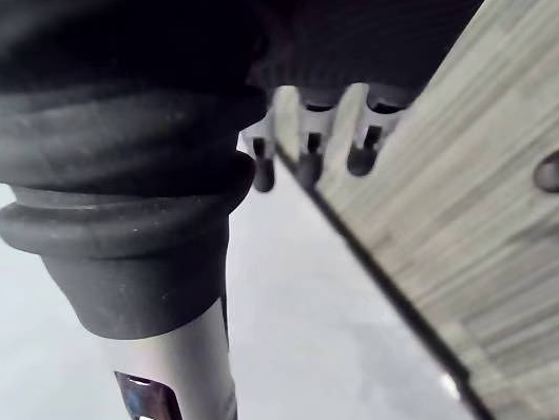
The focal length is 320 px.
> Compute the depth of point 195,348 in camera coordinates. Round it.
3 inches.
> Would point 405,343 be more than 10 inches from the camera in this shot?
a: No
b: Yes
b: Yes
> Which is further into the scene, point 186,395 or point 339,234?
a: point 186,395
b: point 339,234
b: point 339,234
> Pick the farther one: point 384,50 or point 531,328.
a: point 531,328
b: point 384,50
a: point 531,328
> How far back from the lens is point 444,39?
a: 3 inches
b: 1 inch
a: 3 inches
